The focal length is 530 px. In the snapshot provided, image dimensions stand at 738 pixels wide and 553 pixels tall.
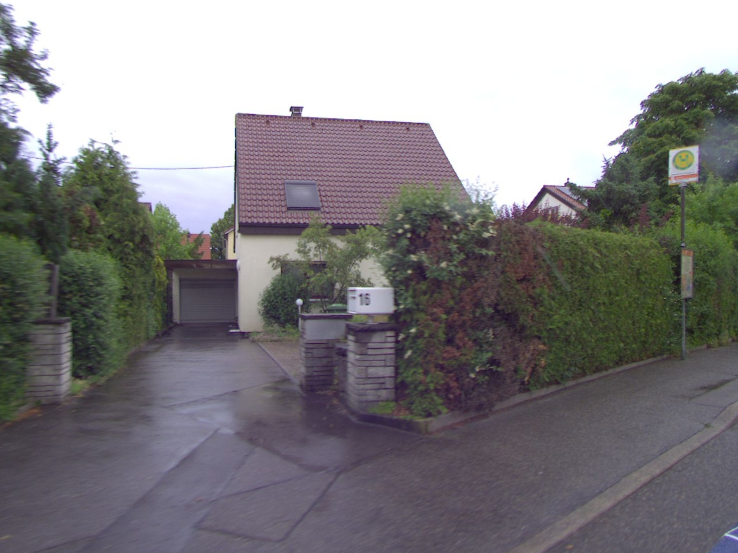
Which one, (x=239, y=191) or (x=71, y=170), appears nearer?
(x=71, y=170)

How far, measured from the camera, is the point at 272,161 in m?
20.7

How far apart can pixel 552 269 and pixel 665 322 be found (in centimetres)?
389

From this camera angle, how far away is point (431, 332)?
5.28 m

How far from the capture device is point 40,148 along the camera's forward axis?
34.1ft

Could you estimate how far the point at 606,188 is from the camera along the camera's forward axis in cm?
1462

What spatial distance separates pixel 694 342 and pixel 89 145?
14331 mm

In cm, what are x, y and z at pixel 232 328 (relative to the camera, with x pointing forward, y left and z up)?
(2006, 527, -194)

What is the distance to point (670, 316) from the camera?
9.45 meters

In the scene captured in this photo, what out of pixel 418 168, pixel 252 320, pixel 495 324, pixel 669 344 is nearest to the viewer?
pixel 495 324

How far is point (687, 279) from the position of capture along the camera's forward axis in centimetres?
975

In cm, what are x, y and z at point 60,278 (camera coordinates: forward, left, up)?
(777, 475, -2)

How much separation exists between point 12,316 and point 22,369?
2.64 feet

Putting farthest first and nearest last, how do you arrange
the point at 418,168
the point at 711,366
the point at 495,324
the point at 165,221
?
the point at 165,221, the point at 418,168, the point at 711,366, the point at 495,324

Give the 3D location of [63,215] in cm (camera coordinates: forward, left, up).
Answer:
(890, 540, 104)

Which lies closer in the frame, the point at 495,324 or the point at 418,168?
the point at 495,324

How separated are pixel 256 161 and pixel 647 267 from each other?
15341 mm

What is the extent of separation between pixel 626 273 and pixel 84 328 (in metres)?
8.14

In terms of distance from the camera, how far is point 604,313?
295 inches

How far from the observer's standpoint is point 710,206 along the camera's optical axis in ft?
46.8

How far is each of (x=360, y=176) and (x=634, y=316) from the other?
14089mm

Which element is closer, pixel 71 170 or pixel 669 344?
pixel 669 344

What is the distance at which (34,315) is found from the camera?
603 centimetres
